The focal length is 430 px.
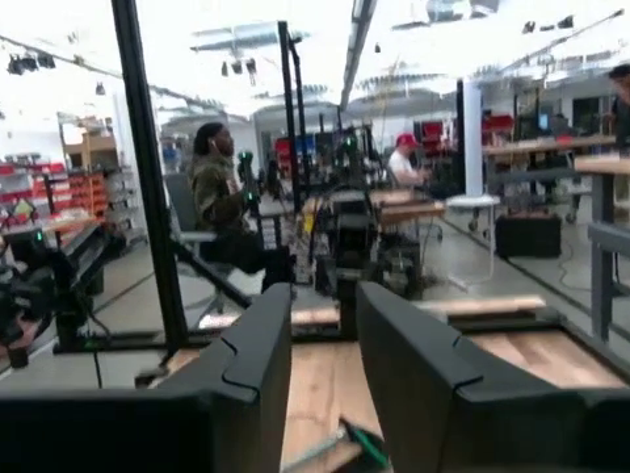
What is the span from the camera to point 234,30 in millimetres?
5181

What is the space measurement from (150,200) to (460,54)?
17.357ft

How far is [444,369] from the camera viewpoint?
0.211 feet

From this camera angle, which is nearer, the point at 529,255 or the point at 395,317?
the point at 395,317

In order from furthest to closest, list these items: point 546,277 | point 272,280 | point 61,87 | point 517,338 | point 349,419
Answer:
point 61,87 → point 546,277 → point 272,280 → point 517,338 → point 349,419

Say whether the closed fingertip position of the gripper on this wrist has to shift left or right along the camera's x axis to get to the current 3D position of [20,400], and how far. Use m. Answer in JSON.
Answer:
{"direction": "left", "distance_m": 0.026}

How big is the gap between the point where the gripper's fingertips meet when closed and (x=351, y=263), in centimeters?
54.9

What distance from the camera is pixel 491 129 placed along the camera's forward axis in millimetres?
5360

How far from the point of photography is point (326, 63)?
520.2 centimetres

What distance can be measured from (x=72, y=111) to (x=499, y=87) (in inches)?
214.36

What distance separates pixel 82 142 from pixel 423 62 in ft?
14.37

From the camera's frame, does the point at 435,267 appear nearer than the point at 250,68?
Yes

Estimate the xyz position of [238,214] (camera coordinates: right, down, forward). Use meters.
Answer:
(-0.499, -0.141, 2.700)

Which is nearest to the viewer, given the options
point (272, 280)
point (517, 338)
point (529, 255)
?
point (517, 338)

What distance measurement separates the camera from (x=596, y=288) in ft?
6.54

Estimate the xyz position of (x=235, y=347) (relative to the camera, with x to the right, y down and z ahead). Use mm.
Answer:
(-13, 18, 68)

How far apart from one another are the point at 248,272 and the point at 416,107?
3683 millimetres

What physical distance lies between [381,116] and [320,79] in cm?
89.4

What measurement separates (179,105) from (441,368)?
607.1 centimetres

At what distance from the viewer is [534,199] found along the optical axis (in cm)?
484.6

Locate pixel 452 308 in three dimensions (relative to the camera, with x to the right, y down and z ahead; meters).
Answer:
(0.287, 0.151, 0.918)

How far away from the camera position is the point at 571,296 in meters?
2.92

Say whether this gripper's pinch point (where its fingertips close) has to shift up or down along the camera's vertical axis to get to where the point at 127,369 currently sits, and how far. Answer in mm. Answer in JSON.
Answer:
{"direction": "down", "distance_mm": 261}

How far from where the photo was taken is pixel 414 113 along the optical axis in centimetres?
544.3

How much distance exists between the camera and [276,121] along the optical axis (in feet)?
18.01

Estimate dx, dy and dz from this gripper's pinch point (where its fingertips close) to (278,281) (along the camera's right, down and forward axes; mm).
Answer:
(-236, 268, 2572)

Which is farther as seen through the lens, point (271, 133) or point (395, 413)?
point (271, 133)
